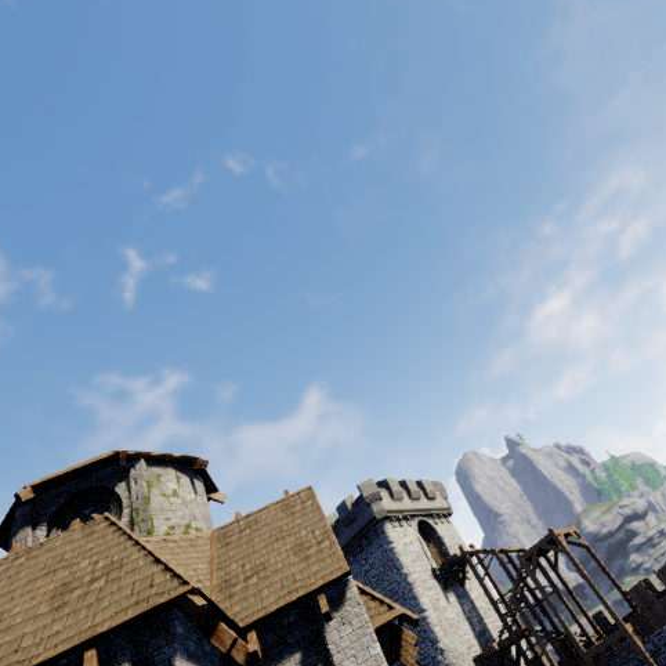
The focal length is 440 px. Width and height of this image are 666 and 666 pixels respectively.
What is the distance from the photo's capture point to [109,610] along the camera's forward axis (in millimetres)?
7509

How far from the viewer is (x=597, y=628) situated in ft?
93.4

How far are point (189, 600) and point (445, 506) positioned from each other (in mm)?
39006

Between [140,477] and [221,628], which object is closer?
[221,628]

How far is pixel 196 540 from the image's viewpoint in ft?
41.1

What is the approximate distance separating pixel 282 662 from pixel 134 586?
3.76m

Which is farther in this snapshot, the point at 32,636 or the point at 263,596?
the point at 263,596

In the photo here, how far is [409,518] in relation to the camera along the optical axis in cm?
3726

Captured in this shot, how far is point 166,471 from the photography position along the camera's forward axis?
14.3m

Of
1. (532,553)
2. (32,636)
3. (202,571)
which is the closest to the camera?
(32,636)

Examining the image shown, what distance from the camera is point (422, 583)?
32704 millimetres

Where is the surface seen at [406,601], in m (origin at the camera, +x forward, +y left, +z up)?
(32.23, -5.52, -19.64)

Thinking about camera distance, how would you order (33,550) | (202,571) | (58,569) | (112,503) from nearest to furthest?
(58,569)
(33,550)
(202,571)
(112,503)

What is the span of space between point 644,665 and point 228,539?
2720 cm

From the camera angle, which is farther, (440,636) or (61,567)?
(440,636)

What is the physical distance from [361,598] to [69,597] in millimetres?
5931

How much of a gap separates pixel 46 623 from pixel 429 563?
3281 centimetres

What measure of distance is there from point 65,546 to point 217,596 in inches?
134

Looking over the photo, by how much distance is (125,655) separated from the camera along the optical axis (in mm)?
7103

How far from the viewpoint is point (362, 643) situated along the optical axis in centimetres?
929

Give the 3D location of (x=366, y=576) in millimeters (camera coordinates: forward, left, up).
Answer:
(35286, -2869, -19436)

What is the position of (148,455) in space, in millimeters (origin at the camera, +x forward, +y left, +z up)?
(14028, 5507, -3812)

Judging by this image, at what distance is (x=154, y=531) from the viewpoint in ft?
41.2
